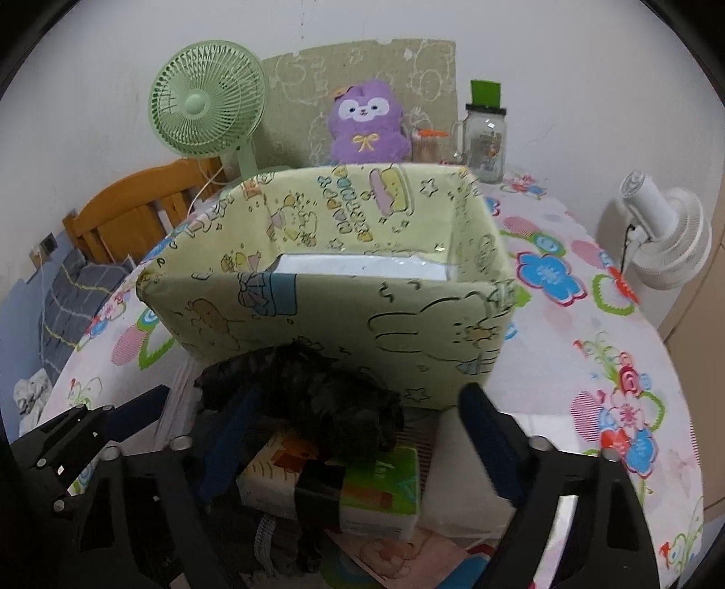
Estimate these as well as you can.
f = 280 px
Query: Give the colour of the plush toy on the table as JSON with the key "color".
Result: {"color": "purple"}
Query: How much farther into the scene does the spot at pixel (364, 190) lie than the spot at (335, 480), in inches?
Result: 4.7
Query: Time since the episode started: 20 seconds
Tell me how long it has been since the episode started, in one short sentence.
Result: It has been 20 seconds since the episode started.
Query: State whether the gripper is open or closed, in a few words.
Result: The gripper is open.
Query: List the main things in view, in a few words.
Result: Printed box, two fans, plush toy, jar, crumpled black item, wooden chair, floral tablecloth
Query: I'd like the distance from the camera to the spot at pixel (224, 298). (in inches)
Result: 4.4
